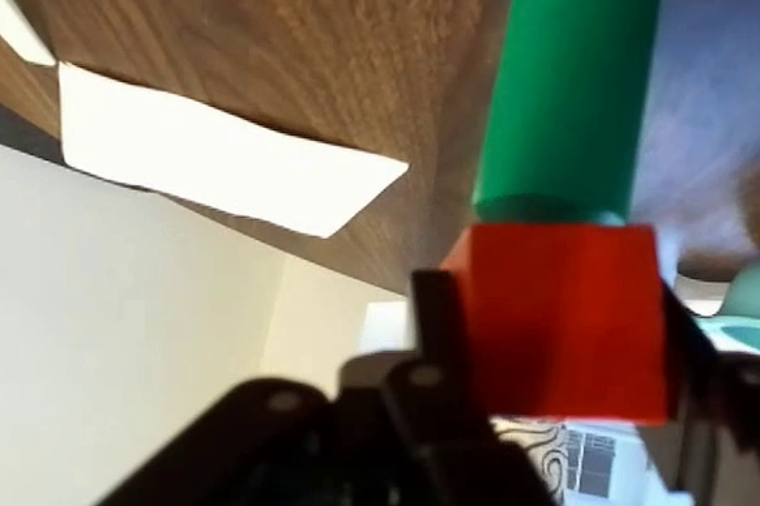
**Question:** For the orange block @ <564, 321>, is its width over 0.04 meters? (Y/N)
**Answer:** N.

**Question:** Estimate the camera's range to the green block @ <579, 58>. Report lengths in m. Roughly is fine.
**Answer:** Approximately 0.17 meters.

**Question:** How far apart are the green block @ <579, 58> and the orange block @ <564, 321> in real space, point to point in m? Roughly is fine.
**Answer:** Approximately 0.06 meters.

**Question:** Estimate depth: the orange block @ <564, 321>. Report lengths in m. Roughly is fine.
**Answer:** Approximately 0.14 meters.

